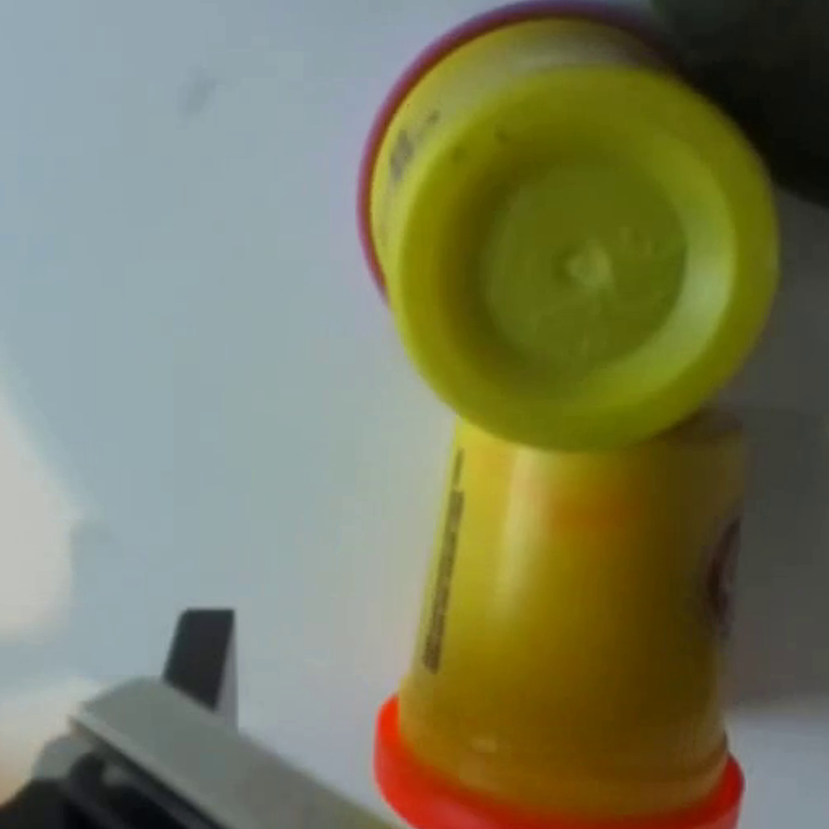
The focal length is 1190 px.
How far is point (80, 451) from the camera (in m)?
0.189
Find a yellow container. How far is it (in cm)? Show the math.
Pixel: (563, 185)
Edges: (422, 374), (697, 94)
Span in pixels = √((697 - 422)² + (374 - 94)²) = 392 px
Physical span ≈ 3.8 cm
Depth = focal length × physical span / span in pixels = 1190 × 3.8 / 392 = 11.5 cm
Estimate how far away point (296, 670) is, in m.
0.200
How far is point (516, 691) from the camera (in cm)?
14.9
